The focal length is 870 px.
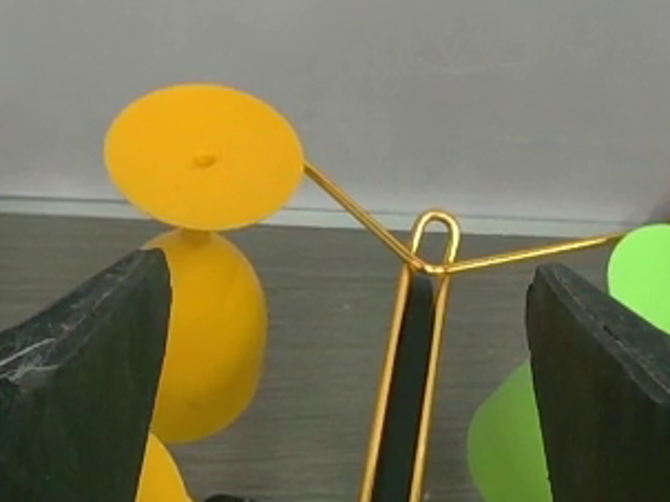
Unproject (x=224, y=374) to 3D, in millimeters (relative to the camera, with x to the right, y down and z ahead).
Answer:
(-49, 55, 398)

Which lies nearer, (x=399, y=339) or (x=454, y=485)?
(x=399, y=339)

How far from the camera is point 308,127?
0.623m

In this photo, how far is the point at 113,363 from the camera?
120 mm

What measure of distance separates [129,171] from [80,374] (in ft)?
0.731

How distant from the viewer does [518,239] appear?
2.309 ft

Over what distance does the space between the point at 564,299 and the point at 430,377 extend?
185 mm

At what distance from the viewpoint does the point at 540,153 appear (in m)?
0.662

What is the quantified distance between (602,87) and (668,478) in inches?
22.21

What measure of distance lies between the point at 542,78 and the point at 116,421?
1.732 ft

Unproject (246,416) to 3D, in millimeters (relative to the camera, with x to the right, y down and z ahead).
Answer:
(-58, 108, 581)

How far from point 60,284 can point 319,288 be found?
18.3 cm

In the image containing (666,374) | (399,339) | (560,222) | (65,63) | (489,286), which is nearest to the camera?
(666,374)

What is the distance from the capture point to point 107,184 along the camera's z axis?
654 millimetres

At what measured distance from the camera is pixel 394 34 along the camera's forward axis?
55.7cm

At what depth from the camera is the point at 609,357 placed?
10.1cm

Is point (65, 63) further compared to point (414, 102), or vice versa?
point (414, 102)

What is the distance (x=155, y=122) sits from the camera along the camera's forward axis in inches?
13.19

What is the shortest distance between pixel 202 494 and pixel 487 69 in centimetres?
33.2

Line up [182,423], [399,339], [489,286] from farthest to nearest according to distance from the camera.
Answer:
[489,286] > [182,423] > [399,339]

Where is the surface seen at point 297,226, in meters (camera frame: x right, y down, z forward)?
(-0.029, -0.020, 0.675)

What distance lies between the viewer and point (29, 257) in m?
0.623

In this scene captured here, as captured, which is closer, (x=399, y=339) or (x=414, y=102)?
(x=399, y=339)
